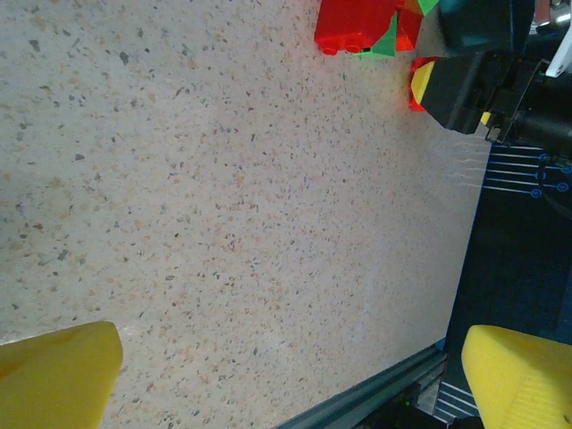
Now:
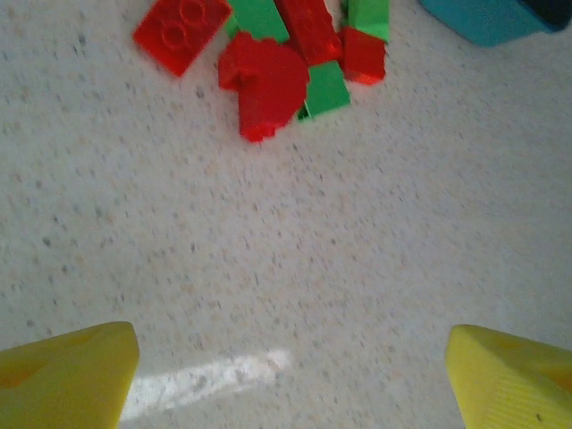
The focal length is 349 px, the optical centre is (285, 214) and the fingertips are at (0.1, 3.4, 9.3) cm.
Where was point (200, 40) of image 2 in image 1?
out of view
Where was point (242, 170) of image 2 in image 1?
[307, 76]
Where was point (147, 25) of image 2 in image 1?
out of view
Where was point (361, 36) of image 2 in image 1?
[413, 1]
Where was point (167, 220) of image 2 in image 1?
[241, 95]
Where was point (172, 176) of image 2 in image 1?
[256, 48]
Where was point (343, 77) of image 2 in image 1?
[396, 28]
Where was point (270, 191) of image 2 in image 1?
[319, 110]
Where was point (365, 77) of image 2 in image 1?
[404, 39]
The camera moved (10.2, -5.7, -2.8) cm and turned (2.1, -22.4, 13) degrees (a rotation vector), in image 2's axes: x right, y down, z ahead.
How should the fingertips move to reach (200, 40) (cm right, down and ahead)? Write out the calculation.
In image 1: out of view, so can't triangulate
Estimated depth: about 18.9 cm
Right of the camera = (x - centre x) * depth / focal length = (200 - 285) * 18.9 / 349 = -4.6 cm
Down from the camera = (y - centre y) * depth / focal length = (40 - 214) * 18.9 / 349 = -9.4 cm
Offset = (right, down, depth) - fingertips = (-4.6, -9.4, 18.9) - (0.1, 3.4, 9.3) = (-4.7, -12.8, 9.6) cm
Between the fingers? no
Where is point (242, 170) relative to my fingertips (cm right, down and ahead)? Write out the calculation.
In image 1: (307, 76)
Lens distortion: small
Corrected for the turn = (307, 76) rotated by (-2.1, 22.4, -13) degrees = (418, 61)
Parallax in x = 418 - 242 = 176 px
Pixels from centre = 418 - 285 = 133 px
Depth = (focal length * move right - pixels from centre * move ahead) / parallax = (349 * 10.2 - 133 * (-2.8)) / 176 = (3559.8 - (-372.4)) / 176 = 3932.2 / 176 = 22.3 cm
Right of the camera = (x - centre x) * depth / focal length = (242 - 285) * 22.3 / 349 = -2.7 cm
Down from the camera = (y - centre y) * depth / focal length = (170 - 214) * 22.3 / 349 = -2.8 cm
Offset = (right, down, depth) - fingertips = (-2.7, -2.8, 22.3) - (0.1, 3.4, 9.3) = (-2.8, -6.2, 13.0) cm
Between the fingers? no
